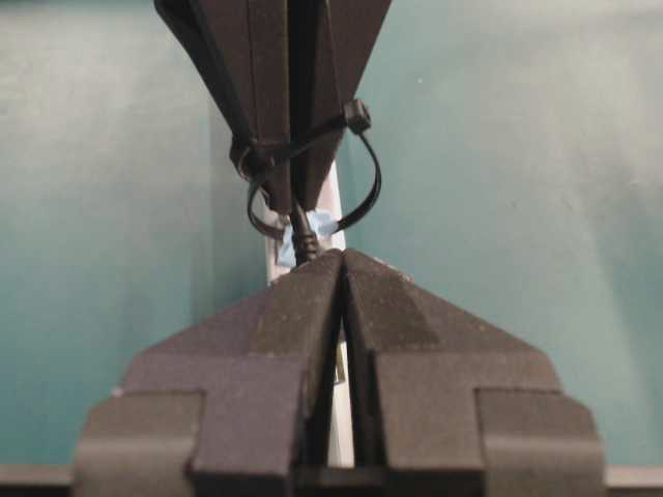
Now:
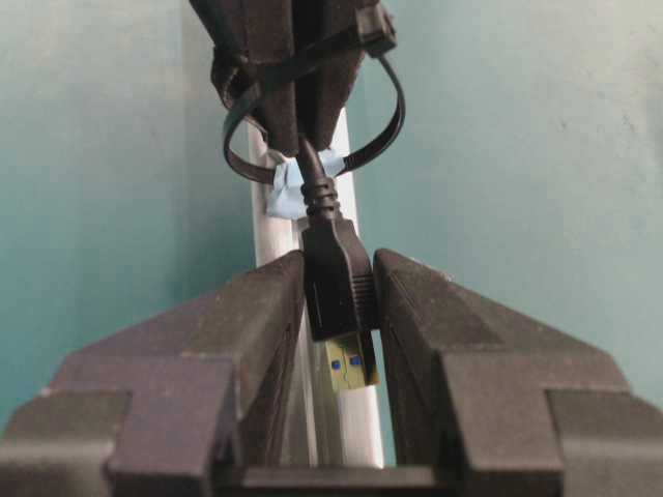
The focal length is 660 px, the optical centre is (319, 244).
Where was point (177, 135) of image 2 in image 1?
[205, 213]
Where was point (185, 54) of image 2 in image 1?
[212, 152]
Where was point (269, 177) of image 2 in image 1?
[280, 235]
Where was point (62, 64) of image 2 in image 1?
[114, 160]
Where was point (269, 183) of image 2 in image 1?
[280, 240]
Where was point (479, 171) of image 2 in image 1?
[446, 241]
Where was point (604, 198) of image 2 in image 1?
[549, 262]
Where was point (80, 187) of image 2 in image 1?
[126, 253]
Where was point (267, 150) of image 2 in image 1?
[278, 217]
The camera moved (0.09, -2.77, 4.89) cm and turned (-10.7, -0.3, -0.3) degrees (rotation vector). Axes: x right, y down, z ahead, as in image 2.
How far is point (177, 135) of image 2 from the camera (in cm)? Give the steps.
Match in image 1: (205, 213)
Lens distortion: small
With the camera's turn undone = (205, 213) rotated by (10.7, 0.3, 0.3) degrees = (206, 86)
Shift in y = 86 - 135 = -49 px
Pixels from centre = 86 - 244 = -158 px
Depth = (focal length · move down - pixels from centre · move ahead) / shift = (660 · (-2.77) - (-158) · 4.89) / (-49) = (-1828.2 - (-772.62)) / (-49) = -1055.58 / (-49) = 21.5 cm
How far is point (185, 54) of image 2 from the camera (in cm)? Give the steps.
Match in image 1: (212, 152)
Lens distortion: small
With the camera's turn undone = (212, 152) rotated by (10.7, 0.3, 0.3) degrees = (212, 21)
Shift in y = 21 - 54 = -33 px
Pixels from centre = 21 - 244 = -223 px
Depth = (focal length · move down - pixels from centre · move ahead) / shift = (660 · (-2.77) - (-223) · 4.89) / (-33) = (-1828.2 - (-1090.47)) / (-33) = -737.73 / (-33) = 22.4 cm
